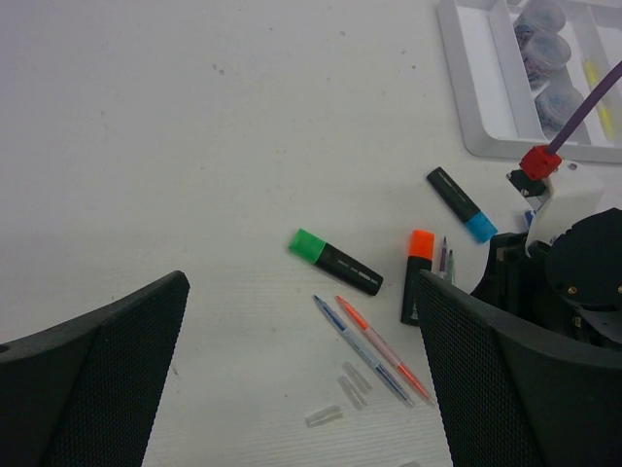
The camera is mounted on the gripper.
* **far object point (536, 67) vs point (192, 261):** point (536, 67)
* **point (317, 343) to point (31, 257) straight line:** 28.3 cm
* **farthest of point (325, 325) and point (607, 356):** point (325, 325)
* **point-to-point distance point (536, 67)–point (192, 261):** 51.2 cm
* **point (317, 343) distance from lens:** 37.8 cm
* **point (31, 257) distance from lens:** 35.1 cm
